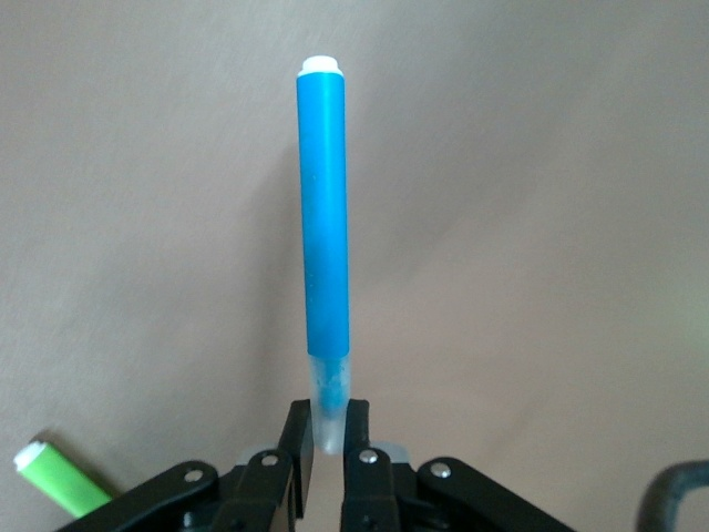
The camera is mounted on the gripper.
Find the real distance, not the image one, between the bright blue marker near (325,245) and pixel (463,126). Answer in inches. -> Somewhere around 6.0 in.
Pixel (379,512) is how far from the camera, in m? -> It's 0.088 m away.
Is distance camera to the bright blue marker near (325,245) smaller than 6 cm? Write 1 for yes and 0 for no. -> 0
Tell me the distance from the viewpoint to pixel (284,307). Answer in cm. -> Its depth is about 23.9 cm.
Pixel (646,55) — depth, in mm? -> Approximately 267 mm.
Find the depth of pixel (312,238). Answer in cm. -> I'd say 13.3 cm.
